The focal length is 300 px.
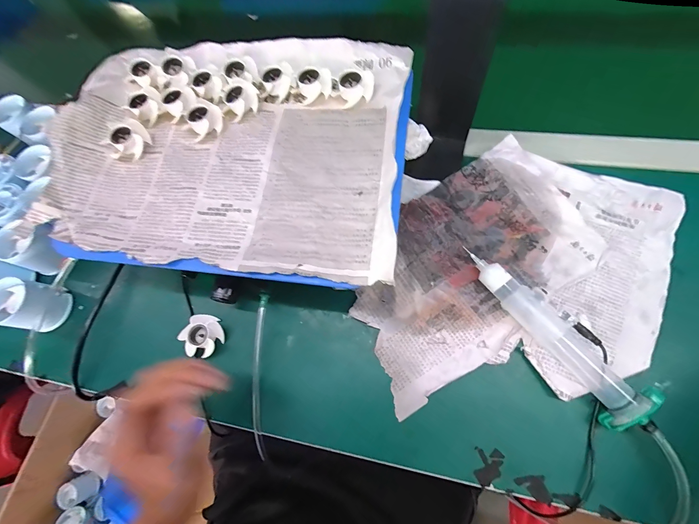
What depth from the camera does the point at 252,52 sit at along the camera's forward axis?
0.336m

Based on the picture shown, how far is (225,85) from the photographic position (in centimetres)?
33.2

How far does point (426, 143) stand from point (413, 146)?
18 mm

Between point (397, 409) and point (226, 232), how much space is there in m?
0.234

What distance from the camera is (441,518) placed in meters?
0.363

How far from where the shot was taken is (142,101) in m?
0.327

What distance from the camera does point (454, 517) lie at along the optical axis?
36.3 cm

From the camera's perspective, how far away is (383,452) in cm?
28.3

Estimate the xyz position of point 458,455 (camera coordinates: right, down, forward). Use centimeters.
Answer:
(10.0, 17.7, 27.6)

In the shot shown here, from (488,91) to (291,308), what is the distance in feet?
1.670

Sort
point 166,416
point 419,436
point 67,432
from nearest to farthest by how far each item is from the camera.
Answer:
1. point 166,416
2. point 419,436
3. point 67,432

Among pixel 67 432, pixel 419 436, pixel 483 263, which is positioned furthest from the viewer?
pixel 67 432

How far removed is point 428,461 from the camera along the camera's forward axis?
0.278 meters

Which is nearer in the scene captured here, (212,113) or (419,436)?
(419,436)

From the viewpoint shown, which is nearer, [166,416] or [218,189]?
[166,416]

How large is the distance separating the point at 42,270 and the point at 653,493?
678 millimetres

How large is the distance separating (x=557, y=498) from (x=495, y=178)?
12.11 inches

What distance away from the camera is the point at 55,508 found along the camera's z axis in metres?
0.680

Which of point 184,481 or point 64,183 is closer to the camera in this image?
point 184,481

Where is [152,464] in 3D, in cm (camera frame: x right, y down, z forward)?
(-13.9, 14.3, 21.2)

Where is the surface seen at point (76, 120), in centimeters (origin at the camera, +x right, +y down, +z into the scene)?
(-30.5, -15.8, 33.6)

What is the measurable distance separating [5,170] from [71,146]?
0.194 meters

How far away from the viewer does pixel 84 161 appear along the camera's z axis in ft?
1.034
